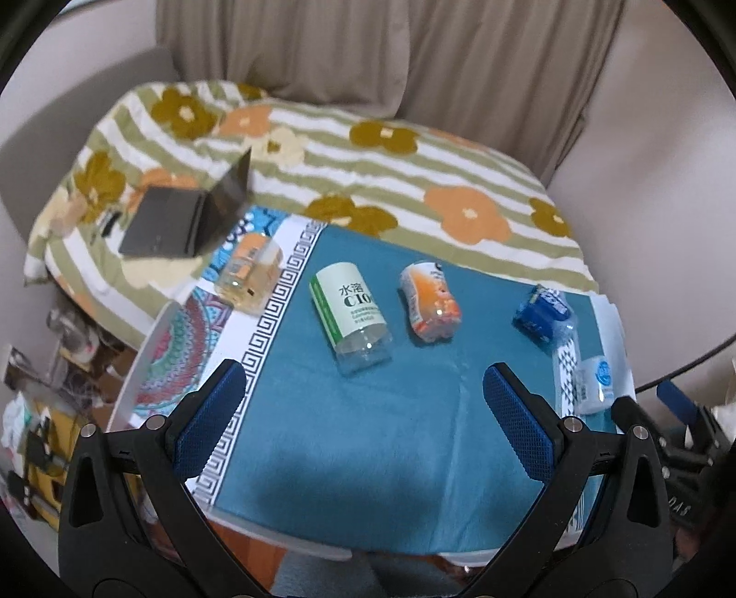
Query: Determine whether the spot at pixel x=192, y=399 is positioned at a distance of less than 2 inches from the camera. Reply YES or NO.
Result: NO
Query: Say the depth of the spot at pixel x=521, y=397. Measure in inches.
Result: approximately 3 inches
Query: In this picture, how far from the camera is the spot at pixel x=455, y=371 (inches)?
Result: approximately 13 inches
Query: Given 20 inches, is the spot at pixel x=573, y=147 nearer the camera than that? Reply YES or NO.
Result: NO
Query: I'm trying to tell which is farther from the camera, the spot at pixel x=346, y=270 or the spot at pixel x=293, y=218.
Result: the spot at pixel x=293, y=218
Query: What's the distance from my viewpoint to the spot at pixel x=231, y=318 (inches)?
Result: approximately 12 inches
